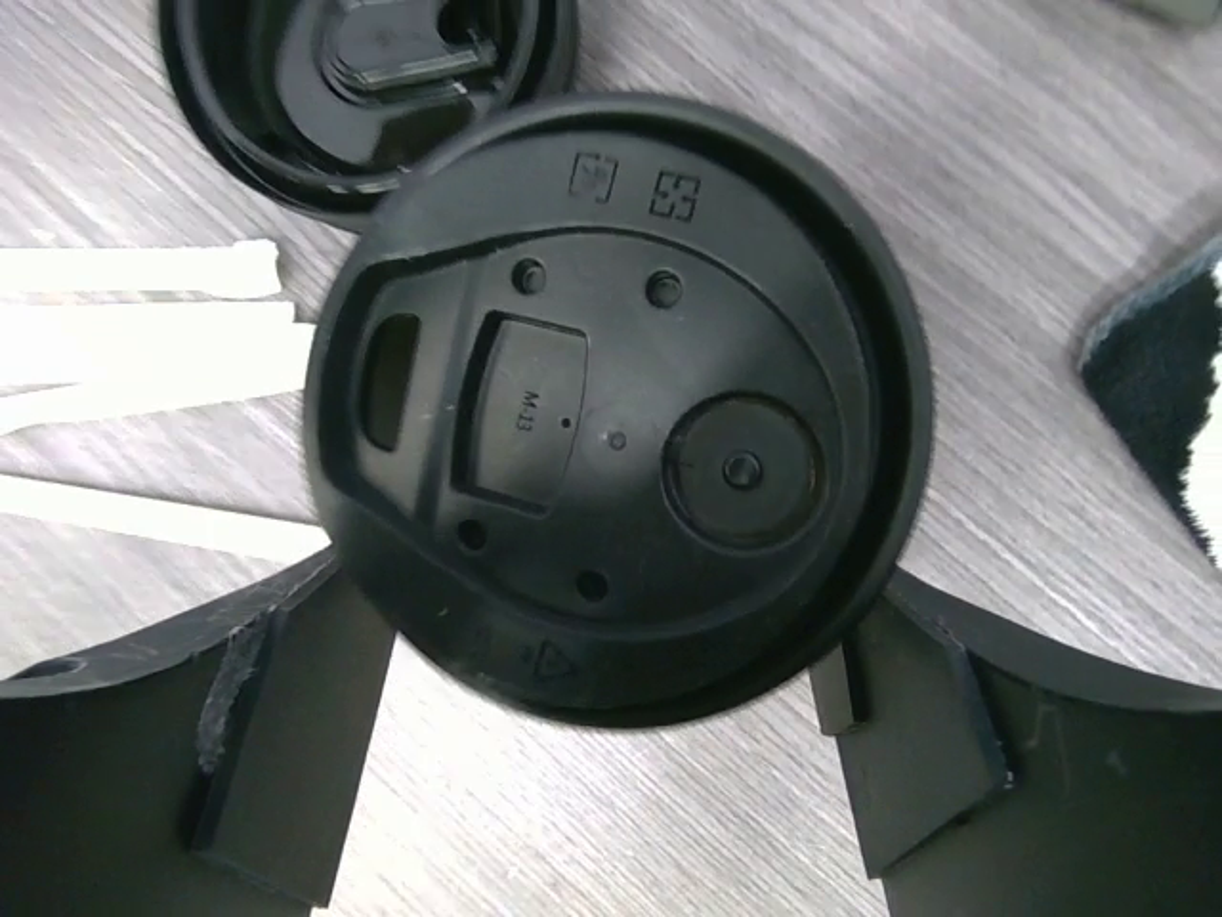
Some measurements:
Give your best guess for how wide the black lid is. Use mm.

Approx. 81 mm.

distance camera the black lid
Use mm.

Approx. 92 mm.

